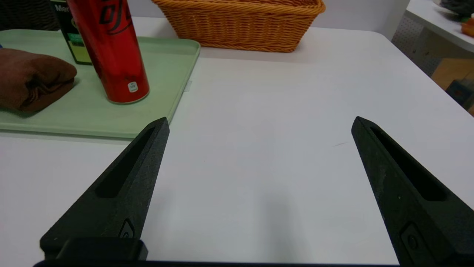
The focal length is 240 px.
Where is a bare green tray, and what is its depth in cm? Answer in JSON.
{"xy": [83, 114], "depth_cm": 29.2}
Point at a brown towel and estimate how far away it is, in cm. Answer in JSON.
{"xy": [37, 75], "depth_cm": 28.2}
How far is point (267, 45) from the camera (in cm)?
44.6
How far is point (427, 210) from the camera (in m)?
0.07
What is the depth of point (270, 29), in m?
0.41
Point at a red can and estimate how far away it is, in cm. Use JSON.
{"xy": [102, 17], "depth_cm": 23.9}
